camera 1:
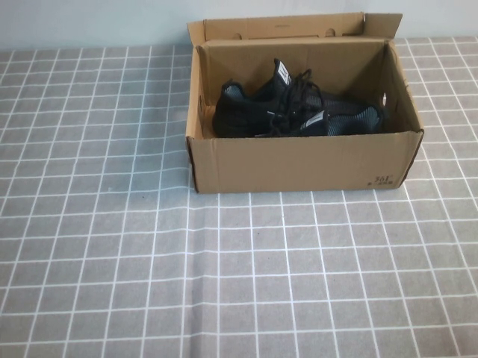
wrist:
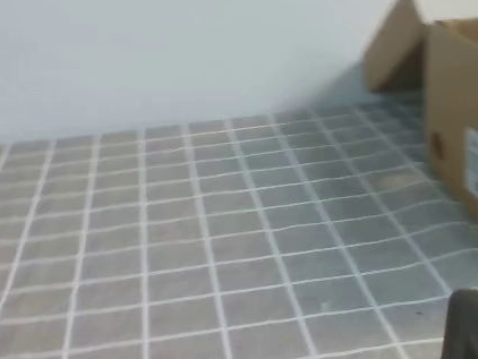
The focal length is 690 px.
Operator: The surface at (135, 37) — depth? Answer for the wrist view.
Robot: 72.5cm
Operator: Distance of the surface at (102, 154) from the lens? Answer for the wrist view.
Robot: 70.3cm
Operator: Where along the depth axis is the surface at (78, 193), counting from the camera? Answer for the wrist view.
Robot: 62.1cm
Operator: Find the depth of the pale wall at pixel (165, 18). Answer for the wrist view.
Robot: 72.1cm
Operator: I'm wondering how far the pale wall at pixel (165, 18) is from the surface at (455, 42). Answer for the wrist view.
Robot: 32.3cm
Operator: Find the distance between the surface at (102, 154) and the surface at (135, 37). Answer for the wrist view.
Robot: 13.0cm
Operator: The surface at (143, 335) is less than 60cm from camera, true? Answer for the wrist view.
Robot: Yes
